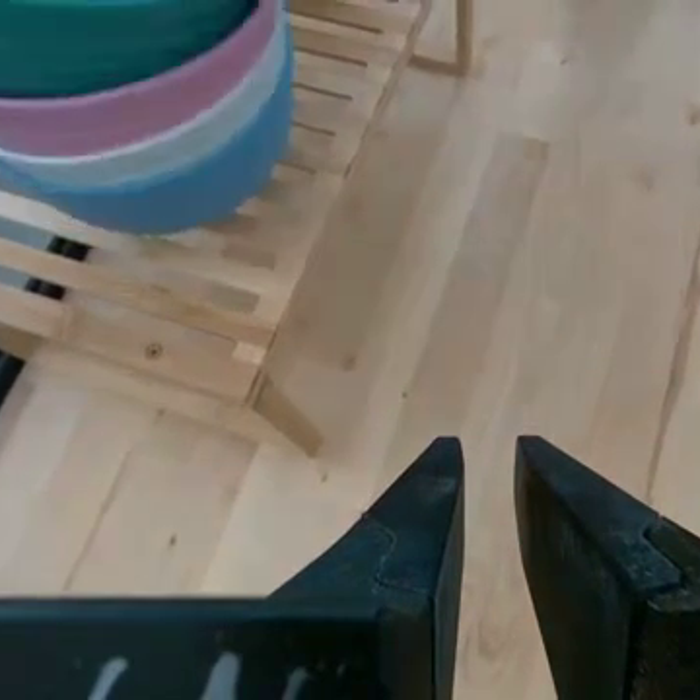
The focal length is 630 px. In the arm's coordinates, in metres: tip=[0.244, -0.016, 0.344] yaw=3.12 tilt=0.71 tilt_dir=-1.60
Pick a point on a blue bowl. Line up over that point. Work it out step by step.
Blue bowl: pixel (189, 197)
Going straight down, the gripper lands at: (448, 561)
Error right in the picture ~ -0.117 m
Error up in the picture ~ 0.141 m
Picture right, in the arm's axes = (cos(yaw), sin(yaw)) = (cos(3.12), sin(3.12)) = (-1.000, 0.022)
Picture up, in the arm's axes = (-sin(yaw), cos(yaw)) = (-0.022, -1.000)
Move = error right * picture right + error up * picture up = -0.117 * (-1.000, 0.022) + 0.141 * (-0.022, -1.000) = (0.114, -0.144) m
New position = tip + move = (0.244, -0.016) + (0.114, -0.144) = (0.358, -0.160) m
Distance to move = sqrt(0.114**2 + (-0.144)**2) = 0.184 m
Already lined up (within 0.02 m)? 0.184 >= 0.02, so no
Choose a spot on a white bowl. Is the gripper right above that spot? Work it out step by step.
White bowl: pixel (168, 152)
Going straight down, the gripper lands at: (448, 561)
Error right in the picture ~ -0.113 m
Error up in the picture ~ 0.139 m
Picture right, in the arm's axes = (cos(yaw), sin(yaw)) = (cos(3.12), sin(3.12)) = (-1.000, 0.022)
Picture up, in the arm's axes = (-sin(yaw), cos(yaw)) = (-0.022, -1.000)
Move = error right * picture right + error up * picture up = -0.113 * (-1.000, 0.022) + 0.139 * (-0.022, -1.000) = (0.110, -0.141) m
New position = tip + move = (0.244, -0.016) + (0.110, -0.141) = (0.354, -0.157) m
Distance to move = sqrt(0.110**2 + (-0.141)**2) = 0.179 m
Lined up (within 0.02 m)? 0.179 >= 0.02, so no
